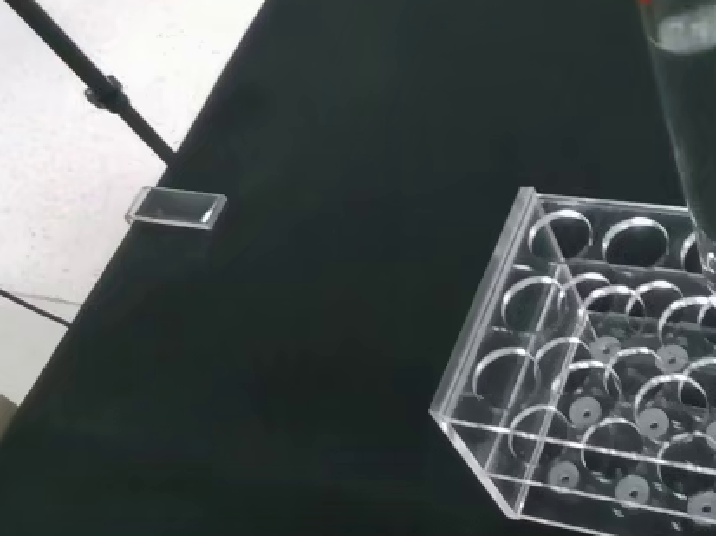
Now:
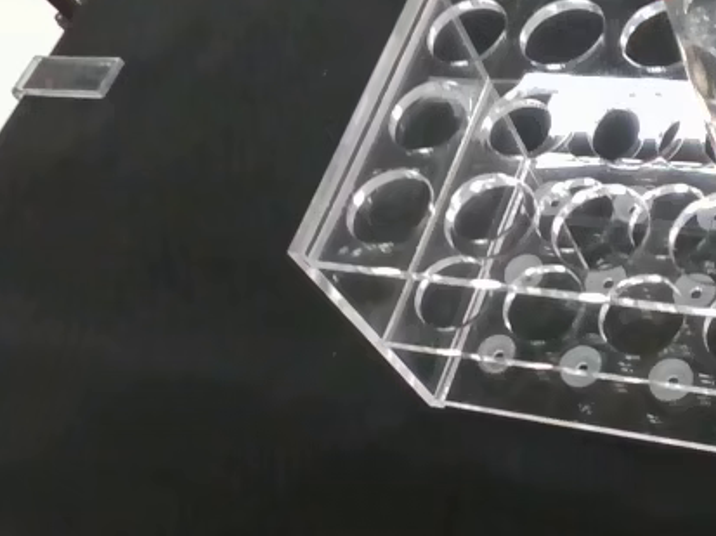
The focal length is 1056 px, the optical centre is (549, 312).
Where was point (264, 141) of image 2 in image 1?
[355, 280]
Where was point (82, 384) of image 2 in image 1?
[205, 484]
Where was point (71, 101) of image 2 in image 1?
[180, 230]
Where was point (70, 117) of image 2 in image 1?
[180, 245]
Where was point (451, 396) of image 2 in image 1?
[525, 510]
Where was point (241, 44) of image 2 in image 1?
[332, 192]
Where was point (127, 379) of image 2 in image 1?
[245, 481]
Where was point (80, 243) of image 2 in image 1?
[196, 360]
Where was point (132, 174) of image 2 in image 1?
[240, 301]
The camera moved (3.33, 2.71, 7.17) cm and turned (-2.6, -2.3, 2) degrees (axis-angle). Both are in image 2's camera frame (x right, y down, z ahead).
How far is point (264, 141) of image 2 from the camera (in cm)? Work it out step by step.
Same point in image 1: (355, 280)
Lens distortion: small
With the camera's turn undone = (355, 280) rotated by (2.6, 2.3, -2) degrees = (396, 238)
Disparity in x = 396 - 264 = 132 px
Pixels from centre = 396 - 549 = -153 px
Depth = (focal length * move right - pixels from centre * move ahead) / disparity = (1056 * 3.33 - (-153) * 7.17) / 132 = (3516.48 - (-1097.01)) / 132 = 4613.49 / 132 = 35.0 cm
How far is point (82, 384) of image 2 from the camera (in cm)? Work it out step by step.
Same point in image 1: (205, 484)
Lens distortion: small
With the camera's turn undone = (205, 484) rotated by (2.6, 2.3, -2) degrees = (259, 444)
Disparity in x = 259 - 82 = 177 px
Pixels from centre = 259 - 549 = -290 px
Depth = (focal length * move right - pixels from centre * move ahead) / disparity = (1056 * 3.33 - (-290) * 7.17) / 177 = (3516.48 - (-2079.3)) / 177 = 5595.78 / 177 = 31.6 cm
